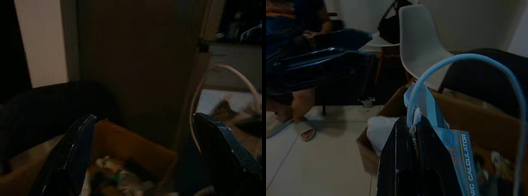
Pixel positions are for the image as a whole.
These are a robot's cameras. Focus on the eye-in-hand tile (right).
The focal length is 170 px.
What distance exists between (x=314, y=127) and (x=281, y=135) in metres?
0.193

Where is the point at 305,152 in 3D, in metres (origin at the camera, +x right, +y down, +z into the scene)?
(-0.534, 0.326, 0.951)

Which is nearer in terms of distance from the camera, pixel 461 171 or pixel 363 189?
pixel 461 171

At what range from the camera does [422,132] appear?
0.258 ft

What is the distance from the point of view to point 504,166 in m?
0.494

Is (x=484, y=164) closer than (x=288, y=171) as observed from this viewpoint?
Yes

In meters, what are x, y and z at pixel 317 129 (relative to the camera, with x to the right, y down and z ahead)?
(-0.524, 0.221, 1.078)

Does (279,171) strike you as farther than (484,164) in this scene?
Yes

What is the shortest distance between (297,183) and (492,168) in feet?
2.907

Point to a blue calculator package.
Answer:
(451, 153)

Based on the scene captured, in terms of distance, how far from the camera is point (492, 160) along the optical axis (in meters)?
0.509

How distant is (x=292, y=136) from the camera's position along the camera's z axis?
1032 mm

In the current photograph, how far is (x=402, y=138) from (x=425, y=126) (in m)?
0.014

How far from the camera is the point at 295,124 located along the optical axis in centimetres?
104.1

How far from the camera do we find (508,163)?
50.6cm

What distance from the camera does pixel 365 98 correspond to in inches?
47.22

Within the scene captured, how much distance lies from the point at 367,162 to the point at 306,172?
618mm

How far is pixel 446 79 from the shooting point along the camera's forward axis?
633mm
